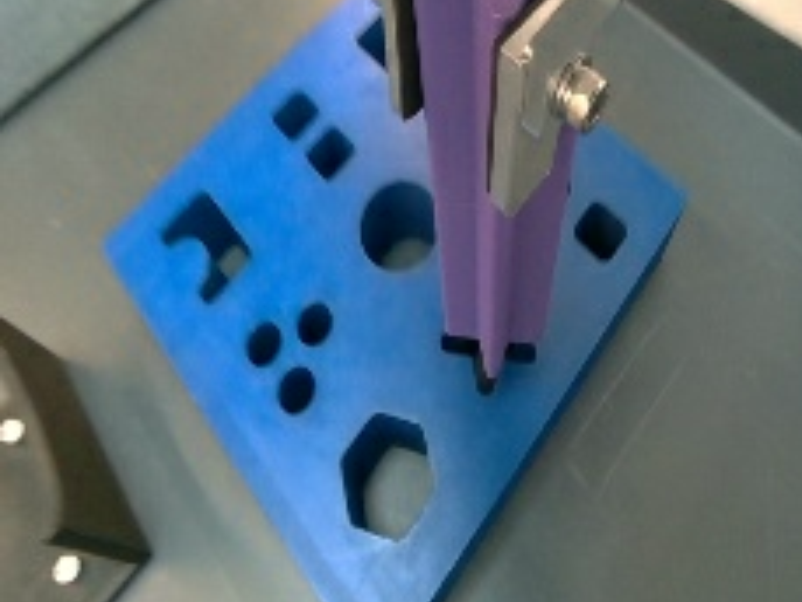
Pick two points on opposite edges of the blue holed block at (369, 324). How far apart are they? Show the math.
True span ≈ 23.4 cm
Endpoints: (159, 188), (544, 437)
Apparent span = √((544 - 159)² + (437 - 188)²) = 459 px
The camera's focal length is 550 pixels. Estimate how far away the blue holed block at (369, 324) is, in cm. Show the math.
Distance from the camera = focal length × true span / apparent span = 550 × 23.4 / 459 = 28.0 cm
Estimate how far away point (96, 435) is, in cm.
30.8
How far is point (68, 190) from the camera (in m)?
0.38
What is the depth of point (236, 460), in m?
0.25
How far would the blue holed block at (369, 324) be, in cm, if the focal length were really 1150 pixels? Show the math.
Distance from the camera = focal length × true span / apparent span = 1150 × 23.4 / 459 = 58.6 cm
